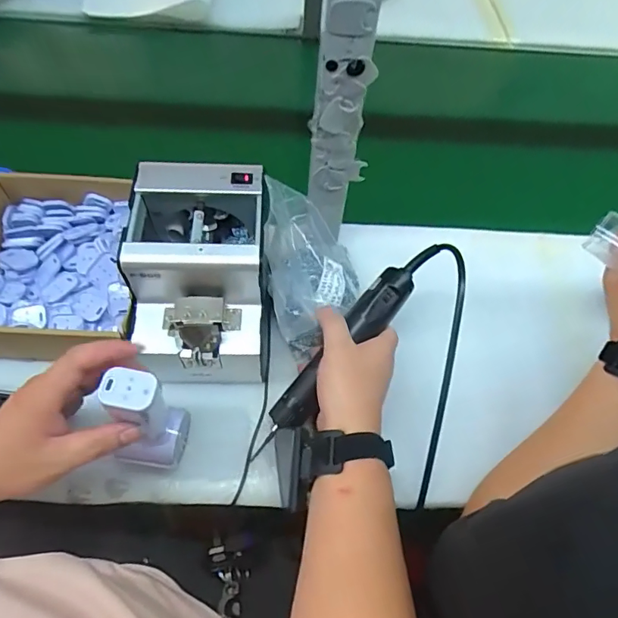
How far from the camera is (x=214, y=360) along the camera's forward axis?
0.47m

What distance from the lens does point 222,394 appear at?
51.3cm

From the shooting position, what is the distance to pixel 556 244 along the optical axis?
2.097ft

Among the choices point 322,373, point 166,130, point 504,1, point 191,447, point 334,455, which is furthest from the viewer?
point 504,1

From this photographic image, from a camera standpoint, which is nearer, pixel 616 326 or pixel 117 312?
pixel 616 326

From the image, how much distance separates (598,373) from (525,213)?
51.5 centimetres

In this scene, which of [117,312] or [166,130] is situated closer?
[117,312]

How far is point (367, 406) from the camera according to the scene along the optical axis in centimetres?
40.5

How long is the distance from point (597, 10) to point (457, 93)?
0.44 meters

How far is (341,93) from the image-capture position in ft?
1.38

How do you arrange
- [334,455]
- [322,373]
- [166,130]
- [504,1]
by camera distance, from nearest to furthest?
[334,455] → [322,373] → [166,130] → [504,1]

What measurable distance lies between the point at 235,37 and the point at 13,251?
563mm

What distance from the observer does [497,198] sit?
0.86 metres

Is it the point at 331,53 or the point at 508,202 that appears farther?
the point at 508,202

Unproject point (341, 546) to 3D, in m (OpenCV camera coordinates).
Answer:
(0.024, 0.176, 0.360)

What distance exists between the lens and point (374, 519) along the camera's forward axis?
1.188 feet

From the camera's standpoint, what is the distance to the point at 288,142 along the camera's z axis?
74.7cm

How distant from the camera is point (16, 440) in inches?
13.74

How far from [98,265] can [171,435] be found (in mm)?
219

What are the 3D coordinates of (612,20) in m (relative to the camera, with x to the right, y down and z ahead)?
(0.689, -0.655, 1.102)

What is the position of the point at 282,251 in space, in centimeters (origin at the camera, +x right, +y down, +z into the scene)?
(-2.8, -6.2, 52.7)

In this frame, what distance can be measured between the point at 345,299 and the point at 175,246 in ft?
0.64

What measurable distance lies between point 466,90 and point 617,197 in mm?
365
